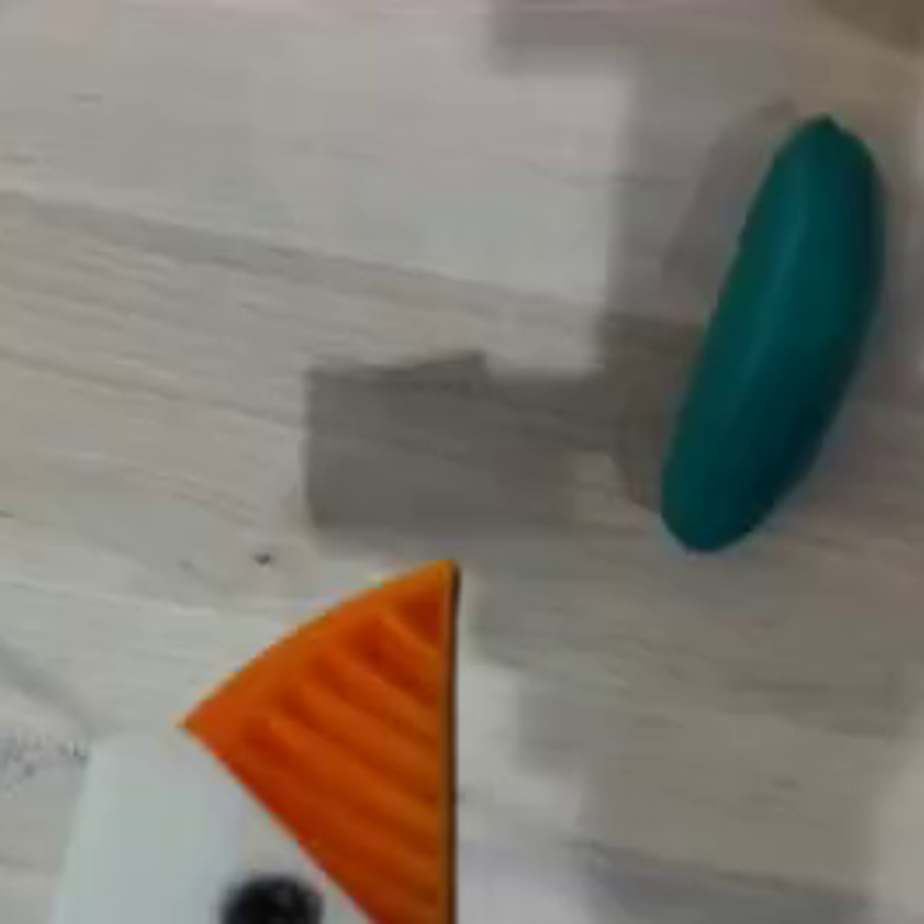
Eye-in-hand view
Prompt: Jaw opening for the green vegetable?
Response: Approximately 33 millimeters

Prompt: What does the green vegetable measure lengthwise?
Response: Approximately 91 millimeters

